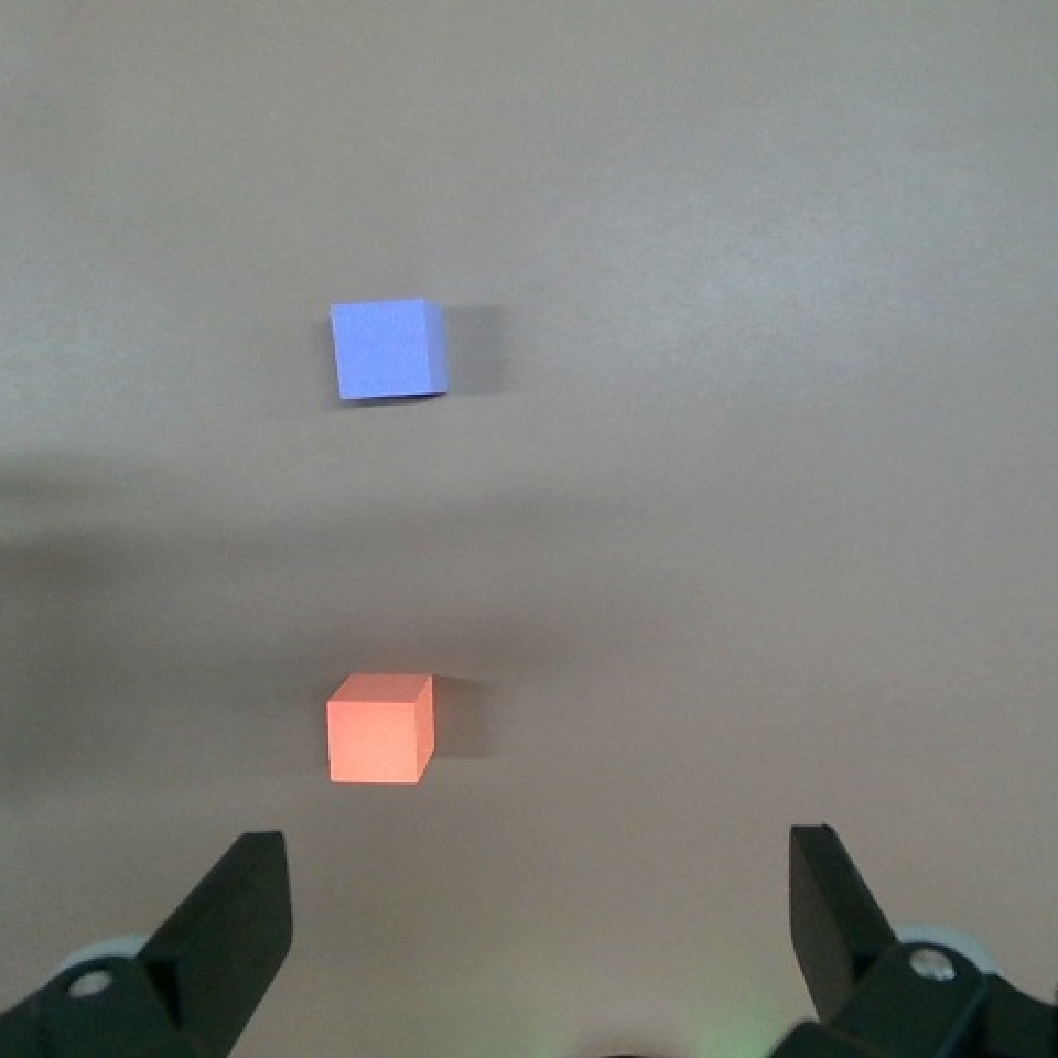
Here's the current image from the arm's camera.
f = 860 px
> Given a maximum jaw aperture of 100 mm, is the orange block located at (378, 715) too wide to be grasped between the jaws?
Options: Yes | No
No
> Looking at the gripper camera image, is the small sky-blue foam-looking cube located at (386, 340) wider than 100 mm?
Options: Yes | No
No
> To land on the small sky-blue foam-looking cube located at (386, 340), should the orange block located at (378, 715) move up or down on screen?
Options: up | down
up
